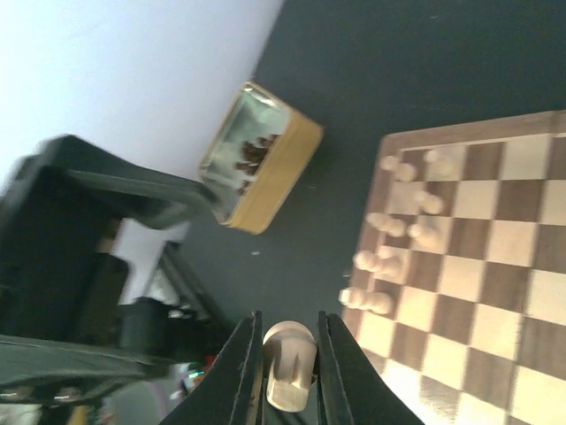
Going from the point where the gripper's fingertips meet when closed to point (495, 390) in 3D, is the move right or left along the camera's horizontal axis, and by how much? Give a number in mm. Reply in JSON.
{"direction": "right", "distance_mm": 137}

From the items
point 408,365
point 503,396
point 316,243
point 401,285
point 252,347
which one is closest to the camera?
point 252,347

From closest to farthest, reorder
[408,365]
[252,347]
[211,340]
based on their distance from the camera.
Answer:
[252,347] < [408,365] < [211,340]

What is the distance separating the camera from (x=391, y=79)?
15.66 inches

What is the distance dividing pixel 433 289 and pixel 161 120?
1.975 ft

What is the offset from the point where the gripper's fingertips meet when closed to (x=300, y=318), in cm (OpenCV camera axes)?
(2.1, 8.8, 30.5)

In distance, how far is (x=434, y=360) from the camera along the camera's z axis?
0.832 feet

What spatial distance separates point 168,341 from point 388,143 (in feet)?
1.205

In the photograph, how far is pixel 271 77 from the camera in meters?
0.618

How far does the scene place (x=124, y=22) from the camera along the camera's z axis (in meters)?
0.605

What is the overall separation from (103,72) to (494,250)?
656mm

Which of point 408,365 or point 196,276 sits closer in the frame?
point 408,365

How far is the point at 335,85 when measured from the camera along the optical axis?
18.61 inches

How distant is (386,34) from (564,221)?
31.1cm

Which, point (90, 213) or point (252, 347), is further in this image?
point (90, 213)

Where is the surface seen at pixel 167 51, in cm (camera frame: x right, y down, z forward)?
(-21.3, -30.8, 65.5)

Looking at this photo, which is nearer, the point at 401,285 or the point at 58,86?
the point at 401,285

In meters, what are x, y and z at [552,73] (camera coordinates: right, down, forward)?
(0.215, -0.110, 0.270)

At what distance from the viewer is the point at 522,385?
0.692ft

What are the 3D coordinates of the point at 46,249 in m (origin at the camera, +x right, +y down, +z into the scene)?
(-0.109, 0.017, 0.160)

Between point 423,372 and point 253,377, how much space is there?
0.244m

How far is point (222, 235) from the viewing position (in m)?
0.593

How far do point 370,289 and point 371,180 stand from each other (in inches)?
4.90

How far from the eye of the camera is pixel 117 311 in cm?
18.9

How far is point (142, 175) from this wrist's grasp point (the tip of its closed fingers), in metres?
0.095

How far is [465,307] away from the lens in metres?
0.248

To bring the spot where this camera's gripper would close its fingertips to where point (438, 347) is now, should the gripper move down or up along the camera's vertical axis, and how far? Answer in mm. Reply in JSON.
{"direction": "down", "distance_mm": 66}
